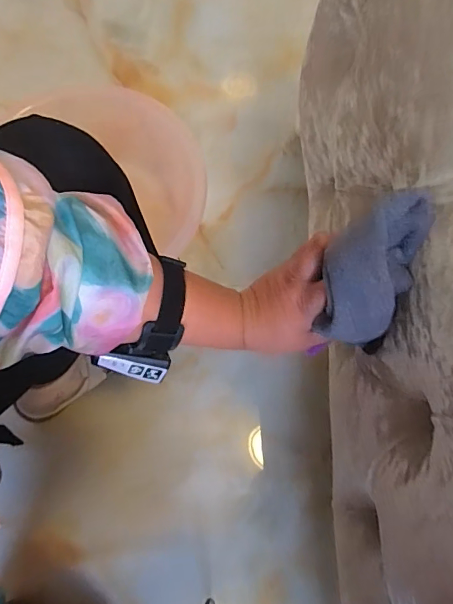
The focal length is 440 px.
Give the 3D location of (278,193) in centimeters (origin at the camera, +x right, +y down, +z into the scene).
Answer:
(9.6, -20.6, 84.4)

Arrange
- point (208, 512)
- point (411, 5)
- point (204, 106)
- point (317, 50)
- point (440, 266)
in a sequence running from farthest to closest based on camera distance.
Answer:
1. point (204, 106)
2. point (208, 512)
3. point (317, 50)
4. point (411, 5)
5. point (440, 266)

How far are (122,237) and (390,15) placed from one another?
27.4cm

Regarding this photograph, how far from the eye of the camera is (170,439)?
712 mm

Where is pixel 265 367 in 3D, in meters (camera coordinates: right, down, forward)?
(0.061, 0.107, 0.727)

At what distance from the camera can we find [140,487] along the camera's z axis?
688mm

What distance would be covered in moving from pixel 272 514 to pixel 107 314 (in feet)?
1.652

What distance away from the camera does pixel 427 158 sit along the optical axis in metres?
0.313

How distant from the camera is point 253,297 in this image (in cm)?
39.6

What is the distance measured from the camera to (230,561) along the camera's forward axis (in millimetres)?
639

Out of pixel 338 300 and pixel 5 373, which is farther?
pixel 5 373

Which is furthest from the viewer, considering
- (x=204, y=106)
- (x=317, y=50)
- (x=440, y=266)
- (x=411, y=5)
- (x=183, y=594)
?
(x=204, y=106)

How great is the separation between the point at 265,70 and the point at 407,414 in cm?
79.8

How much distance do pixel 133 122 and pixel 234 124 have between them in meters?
0.215

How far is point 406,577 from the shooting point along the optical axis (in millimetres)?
340

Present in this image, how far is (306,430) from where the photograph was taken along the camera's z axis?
71.7 centimetres

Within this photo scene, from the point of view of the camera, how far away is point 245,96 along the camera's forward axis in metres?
0.910

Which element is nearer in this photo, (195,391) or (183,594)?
(183,594)

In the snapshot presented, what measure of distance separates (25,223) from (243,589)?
23.26 inches

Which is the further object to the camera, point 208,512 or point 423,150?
point 208,512

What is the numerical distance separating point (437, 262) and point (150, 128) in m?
0.637

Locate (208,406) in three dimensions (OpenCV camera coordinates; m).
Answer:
(-0.031, 0.170, 0.722)

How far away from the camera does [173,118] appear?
777 millimetres
